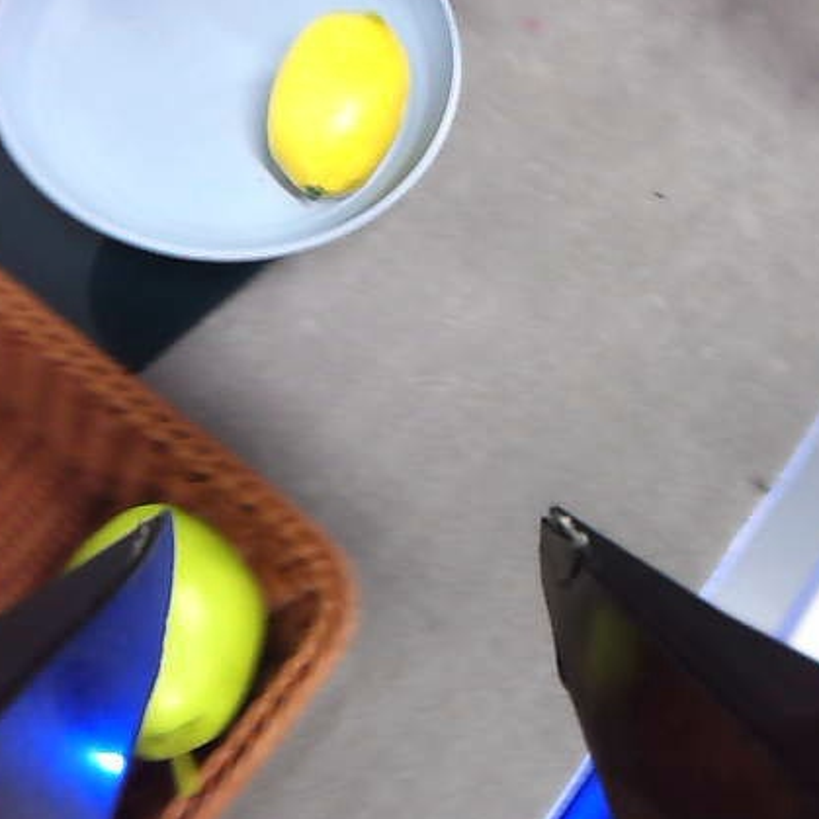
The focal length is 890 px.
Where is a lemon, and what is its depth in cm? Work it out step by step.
Location: (343, 77)
Edges: (310, 196), (363, 14)
Apparent size = √((363 - 310)² + (196 - 14)²) = 190 px
True size ≈ 9.7 cm
Depth = focal length × true size / apparent size = 890 × 9.7 / 190 = 45.4 cm
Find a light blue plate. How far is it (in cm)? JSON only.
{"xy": [143, 22], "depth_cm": 49.9}
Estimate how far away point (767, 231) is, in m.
0.471
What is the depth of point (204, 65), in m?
0.494
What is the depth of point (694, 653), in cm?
7.8
